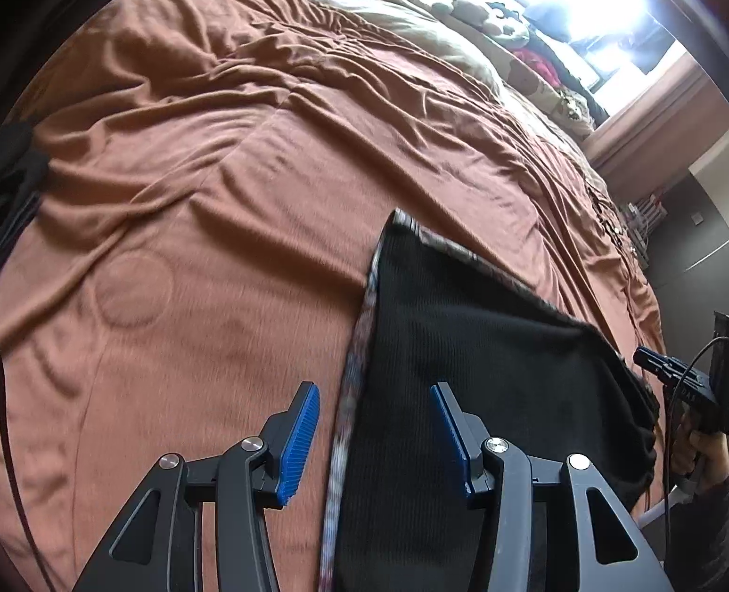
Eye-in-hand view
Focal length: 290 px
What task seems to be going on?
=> The robot seems to be handling or folding a piece of dark fabric on a bed.
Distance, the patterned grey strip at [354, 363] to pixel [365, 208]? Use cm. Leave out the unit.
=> 12.7
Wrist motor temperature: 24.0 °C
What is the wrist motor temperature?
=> The wrist motor temperature is 24.0 °C.
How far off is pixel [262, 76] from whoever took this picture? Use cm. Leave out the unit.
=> 24.6
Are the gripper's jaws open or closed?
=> Open
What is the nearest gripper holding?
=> Nothing, its jaws are empty
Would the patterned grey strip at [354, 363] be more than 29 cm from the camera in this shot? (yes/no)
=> no
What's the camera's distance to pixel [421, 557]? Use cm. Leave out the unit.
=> 11.3
